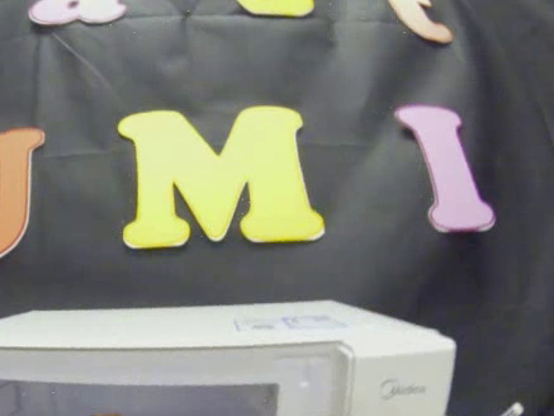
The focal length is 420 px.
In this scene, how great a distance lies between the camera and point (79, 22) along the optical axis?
770 mm

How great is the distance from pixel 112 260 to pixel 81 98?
0.38 metres

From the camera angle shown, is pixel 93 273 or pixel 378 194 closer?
pixel 93 273

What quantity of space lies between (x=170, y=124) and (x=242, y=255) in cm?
30.5

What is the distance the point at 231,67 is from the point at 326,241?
1.411ft

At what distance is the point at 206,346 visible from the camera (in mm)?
258

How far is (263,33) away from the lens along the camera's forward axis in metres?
0.85

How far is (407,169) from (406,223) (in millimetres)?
125

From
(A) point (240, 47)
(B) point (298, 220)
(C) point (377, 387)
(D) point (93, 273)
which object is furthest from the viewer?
(A) point (240, 47)

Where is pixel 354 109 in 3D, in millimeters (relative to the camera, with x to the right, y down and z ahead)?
(180, -235, 831)

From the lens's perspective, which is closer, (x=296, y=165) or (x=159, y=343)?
(x=159, y=343)

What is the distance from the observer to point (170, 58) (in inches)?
31.18

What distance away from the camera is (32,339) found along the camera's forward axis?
0.873ft

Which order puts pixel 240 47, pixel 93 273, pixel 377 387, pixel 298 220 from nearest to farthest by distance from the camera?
pixel 377 387 → pixel 93 273 → pixel 298 220 → pixel 240 47

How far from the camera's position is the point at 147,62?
2.559ft

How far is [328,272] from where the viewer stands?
72.1 centimetres

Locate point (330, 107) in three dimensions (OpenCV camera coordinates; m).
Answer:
(0.127, -0.235, 0.823)

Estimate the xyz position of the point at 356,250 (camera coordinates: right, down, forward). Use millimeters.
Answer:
(150, 78, 741)

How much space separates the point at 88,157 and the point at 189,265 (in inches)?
11.47

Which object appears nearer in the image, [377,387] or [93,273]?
[377,387]

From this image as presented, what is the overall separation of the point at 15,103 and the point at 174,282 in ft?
1.68

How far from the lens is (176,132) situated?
0.74 metres

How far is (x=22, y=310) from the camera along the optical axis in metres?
0.57
